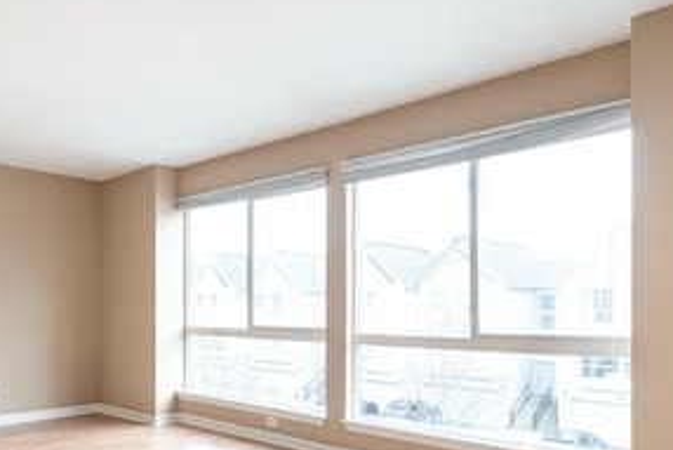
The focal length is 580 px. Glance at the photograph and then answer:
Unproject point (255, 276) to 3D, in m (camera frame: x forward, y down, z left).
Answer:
(5.89, 0.56, 0.87)

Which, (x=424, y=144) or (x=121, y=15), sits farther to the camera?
(x=424, y=144)

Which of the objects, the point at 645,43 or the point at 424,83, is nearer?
the point at 645,43

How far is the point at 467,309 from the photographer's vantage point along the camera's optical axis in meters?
4.32

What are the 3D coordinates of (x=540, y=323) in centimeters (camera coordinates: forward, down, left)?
(398, 68, -129)

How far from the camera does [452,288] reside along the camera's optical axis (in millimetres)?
4432

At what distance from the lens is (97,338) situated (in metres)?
6.78

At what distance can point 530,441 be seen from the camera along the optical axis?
12.9 feet

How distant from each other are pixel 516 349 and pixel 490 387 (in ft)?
1.17

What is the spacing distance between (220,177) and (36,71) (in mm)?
2466

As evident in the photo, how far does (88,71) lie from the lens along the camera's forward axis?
3.97 metres

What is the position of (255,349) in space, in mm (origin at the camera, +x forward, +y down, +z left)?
(5754, 1297, 862)

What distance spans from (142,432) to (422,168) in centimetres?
376

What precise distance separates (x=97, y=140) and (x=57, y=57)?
5.96 ft

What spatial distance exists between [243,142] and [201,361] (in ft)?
8.01

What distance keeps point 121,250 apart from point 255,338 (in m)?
2.17

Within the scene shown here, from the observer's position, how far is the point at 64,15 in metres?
3.22

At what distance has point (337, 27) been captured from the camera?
3.57m

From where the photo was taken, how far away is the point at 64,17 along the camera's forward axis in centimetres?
325

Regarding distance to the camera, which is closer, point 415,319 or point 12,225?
point 415,319

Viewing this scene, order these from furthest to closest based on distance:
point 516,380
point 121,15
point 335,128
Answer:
point 335,128
point 516,380
point 121,15

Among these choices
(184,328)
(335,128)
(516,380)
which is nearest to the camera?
(516,380)

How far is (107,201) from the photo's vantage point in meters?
6.99
